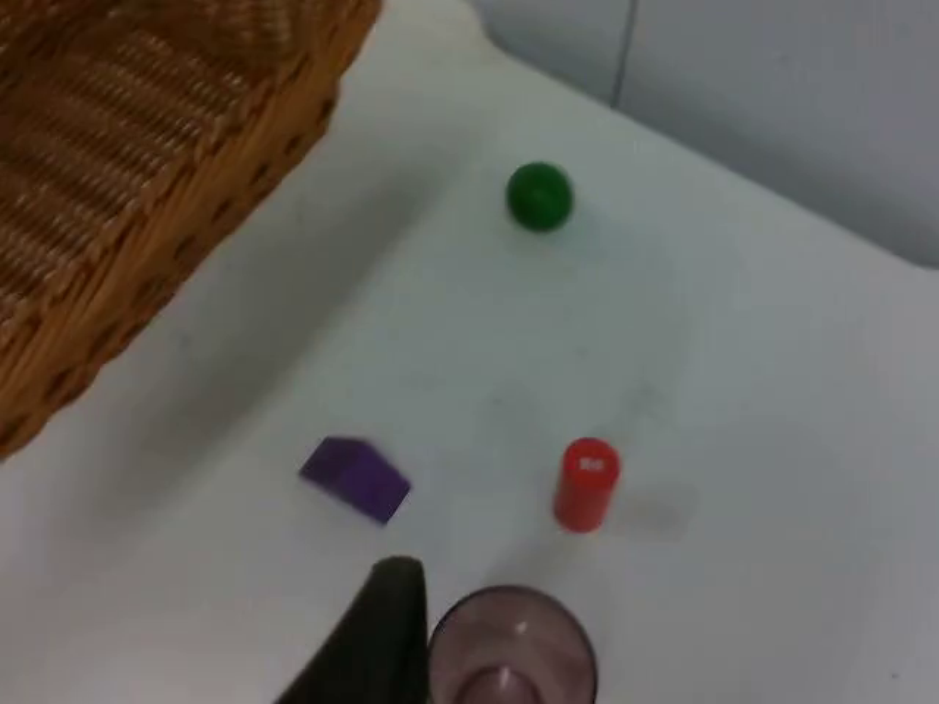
how long the purple block in real life
A) 3.0 cm B) 1.6 cm C) 5.7 cm D) 10.8 cm
C) 5.7 cm
is the purple block thinner than 5.9 cm across
A) No B) Yes
B) Yes
Which sits in front relative to the camera, the purple block or the green ball?
A) the purple block B) the green ball
A) the purple block
With the gripper opened to 1 cm, will the red cylinder fit between the fingers?
A) No B) Yes
A) No
Grasp planning: width of the green ball?
A) 7.0 cm B) 4.3 cm
B) 4.3 cm
